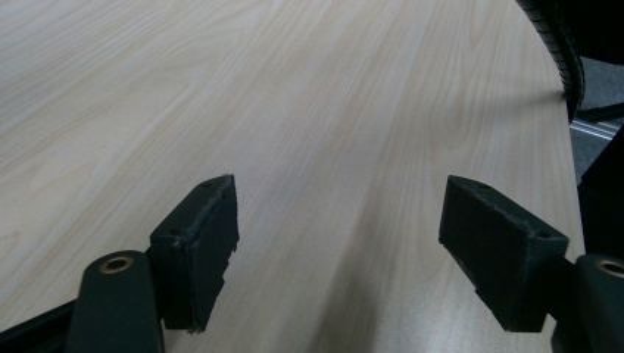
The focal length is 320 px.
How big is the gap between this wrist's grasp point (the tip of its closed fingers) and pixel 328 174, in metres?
0.054

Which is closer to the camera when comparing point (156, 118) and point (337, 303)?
point (337, 303)

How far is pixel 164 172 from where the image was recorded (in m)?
0.160

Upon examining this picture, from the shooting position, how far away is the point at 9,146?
162 mm

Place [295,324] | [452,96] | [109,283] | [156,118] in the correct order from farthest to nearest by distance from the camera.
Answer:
[452,96], [156,118], [295,324], [109,283]

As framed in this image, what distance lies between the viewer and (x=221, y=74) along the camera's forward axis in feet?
0.676

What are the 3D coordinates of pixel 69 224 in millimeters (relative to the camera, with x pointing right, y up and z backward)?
(-107, -21, -140)

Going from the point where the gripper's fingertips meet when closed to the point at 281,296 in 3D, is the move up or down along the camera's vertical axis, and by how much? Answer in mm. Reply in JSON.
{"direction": "down", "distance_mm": 41}

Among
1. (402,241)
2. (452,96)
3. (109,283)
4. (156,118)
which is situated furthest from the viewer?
(452,96)

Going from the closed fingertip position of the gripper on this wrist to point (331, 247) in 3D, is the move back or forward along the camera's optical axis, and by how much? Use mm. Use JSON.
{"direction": "forward", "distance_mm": 30}

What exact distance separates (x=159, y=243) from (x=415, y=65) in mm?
214

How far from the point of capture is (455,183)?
3.74 inches

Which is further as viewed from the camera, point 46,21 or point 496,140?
point 46,21

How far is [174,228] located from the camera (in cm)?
6.9

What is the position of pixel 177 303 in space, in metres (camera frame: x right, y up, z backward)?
(-0.029, -0.028, -0.069)

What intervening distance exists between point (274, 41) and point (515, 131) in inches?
6.76

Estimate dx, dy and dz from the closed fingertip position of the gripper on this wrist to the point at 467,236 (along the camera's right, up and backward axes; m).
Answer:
(0.034, -0.009, 0.024)

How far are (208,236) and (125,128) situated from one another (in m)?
0.133

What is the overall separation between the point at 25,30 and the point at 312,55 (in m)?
0.198

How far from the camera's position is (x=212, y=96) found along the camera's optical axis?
19.4cm

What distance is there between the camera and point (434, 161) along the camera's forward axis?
0.581ft

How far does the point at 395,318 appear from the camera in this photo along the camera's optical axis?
0.127 metres

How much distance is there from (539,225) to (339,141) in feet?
0.391

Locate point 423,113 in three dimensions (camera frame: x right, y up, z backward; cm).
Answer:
(6.9, 3.9, -19.9)

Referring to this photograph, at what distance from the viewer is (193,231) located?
2.71 inches

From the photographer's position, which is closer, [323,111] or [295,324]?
[295,324]
